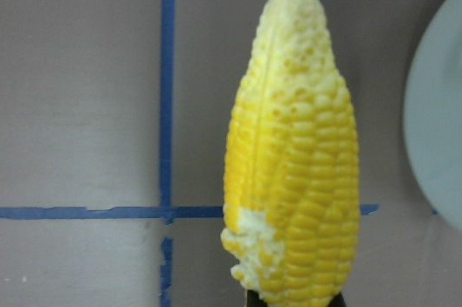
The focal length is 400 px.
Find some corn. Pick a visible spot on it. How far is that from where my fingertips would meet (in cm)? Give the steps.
Where the fingertips would meet: pixel (290, 300), depth ≈ 16.0 cm
Corn: pixel (290, 231), depth ≈ 12.6 cm
Forward = object depth − fingertip depth = 12.6 − 16.0 = -3.4 cm
Right of the fingertips ≈ -0.3 cm
Down from the fingertips ≈ -3.4 cm
Total distance = √(forward² + right² + down²) = √((-3.4)² + (-0.3)² + (-3.4)²) = 4.8 cm
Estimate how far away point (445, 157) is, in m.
0.289
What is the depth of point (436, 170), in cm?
30.6
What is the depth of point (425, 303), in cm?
38.9
